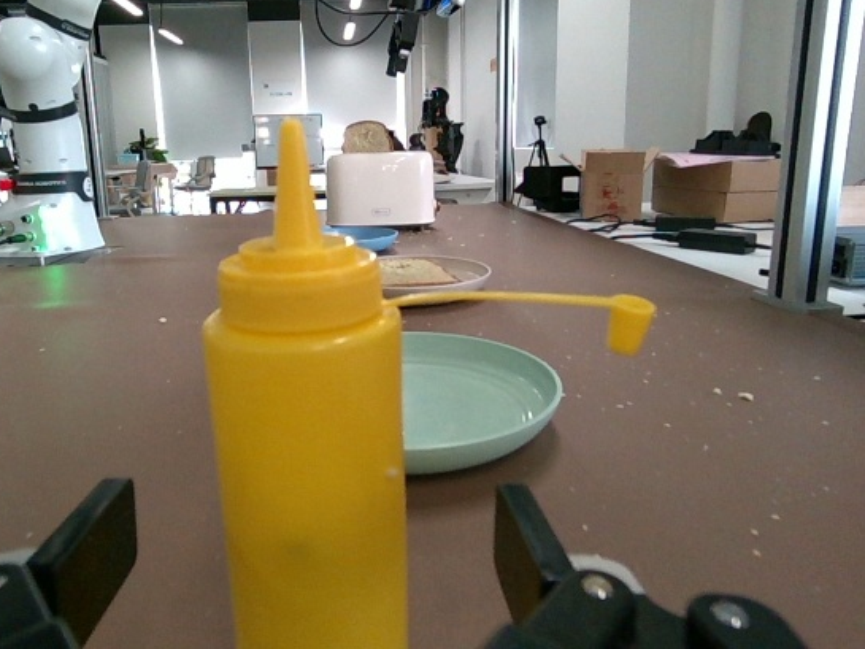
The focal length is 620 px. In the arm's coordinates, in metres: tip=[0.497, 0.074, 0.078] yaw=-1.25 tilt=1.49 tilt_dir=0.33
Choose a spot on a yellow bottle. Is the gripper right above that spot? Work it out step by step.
Yellow bottle: at (302, 335)
Spot straight below the gripper: (321, 494)
Error right in the picture ≈ 0.000 m
Error up in the picture ≈ -0.023 m (as if seen from straight overhead; perspective puts the point's pixel above the landing spot)
Picture right, in the arm's axes = (cos(yaw), sin(yaw)) = (cos(-1.25), sin(-1.25)) = (0.315, -0.949)
Picture up, in the arm's axes = (-sin(yaw), cos(yaw)) = (0.949, 0.315)
Move = error right × picture right + error up × picture up = 0.000 × (0.315, -0.949) + (-0.023) × (0.949, 0.315) = (-0.022, -0.007) m
New position = tip + move = (0.497, 0.074) + (-0.022, -0.007) = (0.475, 0.067) m
Distance to move = √((-0.022)² + (-0.007)²) = 0.023 m
Lined up (within 0.02 m)? 0.023 ≥ 0.02, so no
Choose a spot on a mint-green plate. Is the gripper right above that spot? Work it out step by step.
Mint-green plate: at (478, 395)
Spot straight below the gripper: (321, 494)
Error right in the picture ≈ 0.086 m
Error up in the picture ≈ 0.235 m
Picture right, in the arm's axes = (cos(yaw), sin(yaw)) = (cos(-1.25), sin(-1.25)) = (0.315, -0.949)
Picture up, in the arm's axes = (-sin(yaw), cos(yaw)) = (0.949, 0.315)
Move = error right × picture right + error up × picture up = 0.086 × (0.315, -0.949) + 0.235 × (0.949, 0.315) = (0.250, -0.008) m
New position = tip + move = (0.497, 0.074) + (0.250, -0.008) = (0.747, 0.066) m
Distance to move = √(0.250² + (-0.008)²) = 0.250 m
Lined up (within 0.02 m)? 0.250 ≥ 0.02, so no
